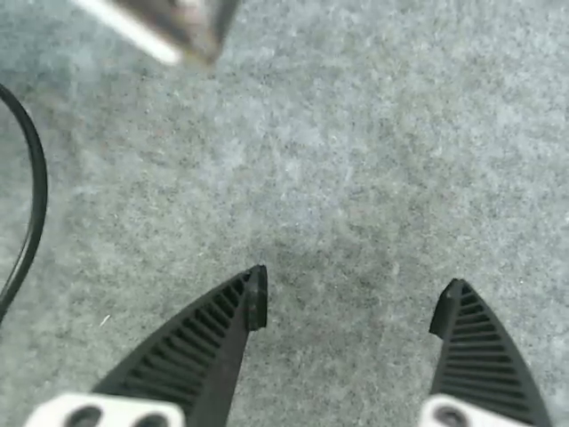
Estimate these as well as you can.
- Need depth of point column 428, row 79 from the camera. Use millimetres. Leave out the unit.
= 176
- Point column 466, row 113 vs point column 177, row 123: is the first one nearer the camera? True or false?
= False.
- Give me the direct distance from point column 340, row 381 to point column 177, row 123. Use millimetres. Leave out the unit.
= 114
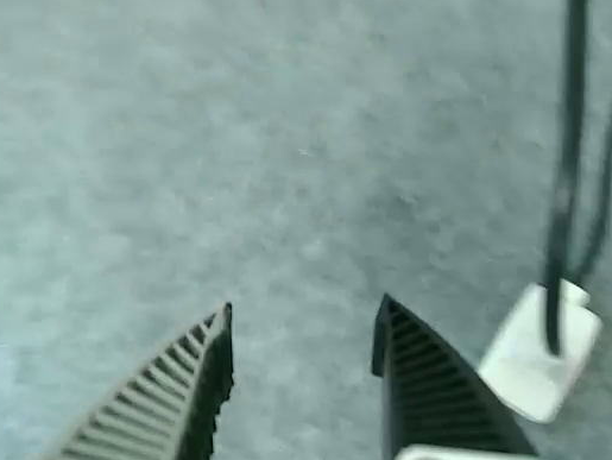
- Need depth of point column 370, row 252 from the camera. Use millimetres. Leave out the unit.
= 227
- Give me the direct distance from point column 224, row 24 to point column 461, row 319. Use millimetres. Leave out the unit.
= 161
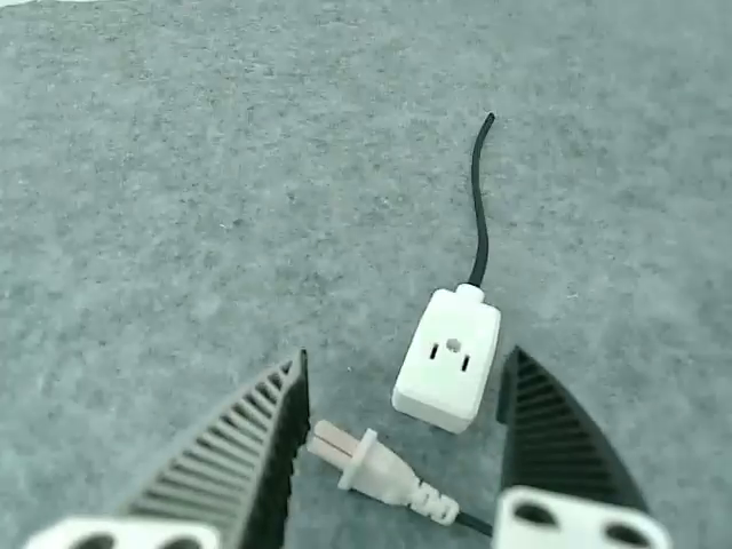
- Need depth of point column 21, row 528 from the camera. Use millimetres. Leave out the unit.
= 157
- Give me the direct distance from point column 436, row 183 to point column 571, row 404. Use millimetres. Leave out the unit.
= 144
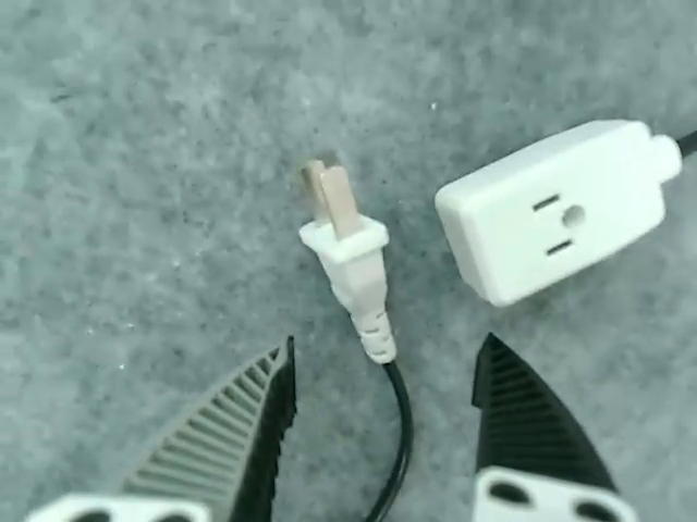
- Need depth of point column 639, row 23 from the camera. Use millimetres. Leave out the unit.
= 140
- Give me the direct distance from point column 223, row 420 to point column 394, row 112. Use millimetres. Leave out the unit.
= 91
